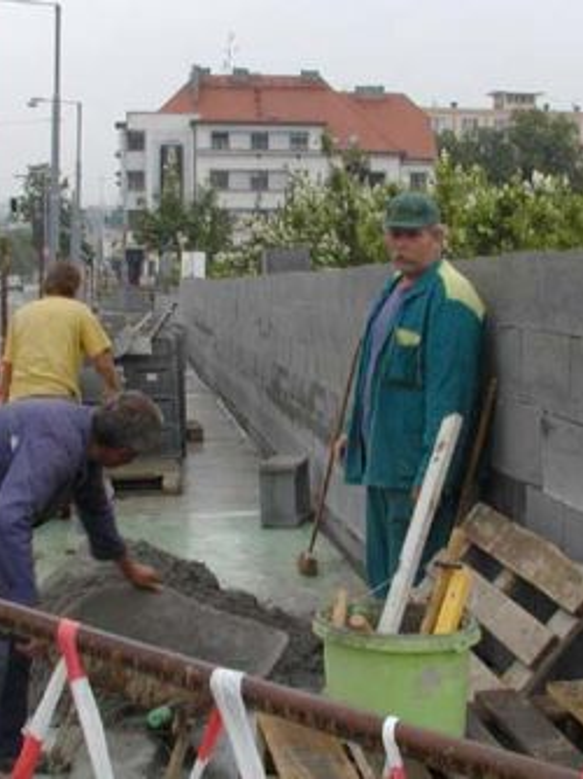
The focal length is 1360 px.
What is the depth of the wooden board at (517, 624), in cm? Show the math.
Edge pixels: (471, 575), (553, 641)
Physical size ≈ 35.0 cm
Apparent size = √((553 − 471)² + (641 − 575)²) = 105 px
Depth = focal length × physical size / apparent size = 1360 × 35.0 / 105 = 453.3 cm
